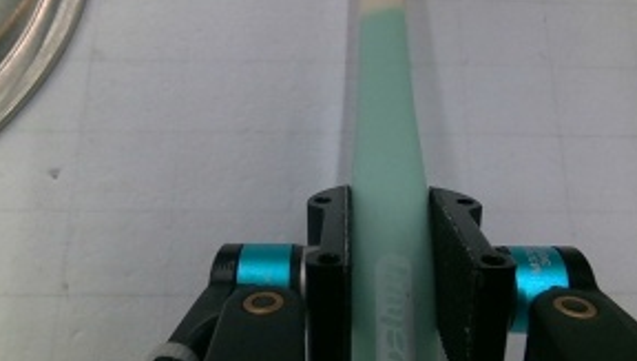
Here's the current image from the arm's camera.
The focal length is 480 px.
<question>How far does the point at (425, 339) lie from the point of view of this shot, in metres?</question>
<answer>It's roughly 0.079 metres from the lens.</answer>
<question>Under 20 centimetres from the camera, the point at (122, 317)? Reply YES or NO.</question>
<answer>YES</answer>
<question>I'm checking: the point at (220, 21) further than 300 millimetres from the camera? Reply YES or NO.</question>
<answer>NO</answer>
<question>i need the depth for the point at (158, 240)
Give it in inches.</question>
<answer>Close to 4.5 inches.</answer>
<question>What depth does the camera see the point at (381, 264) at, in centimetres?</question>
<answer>Roughly 8.3 centimetres from the viewpoint.</answer>
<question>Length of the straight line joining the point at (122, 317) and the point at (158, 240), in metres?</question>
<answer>They're about 0.019 metres apart.</answer>
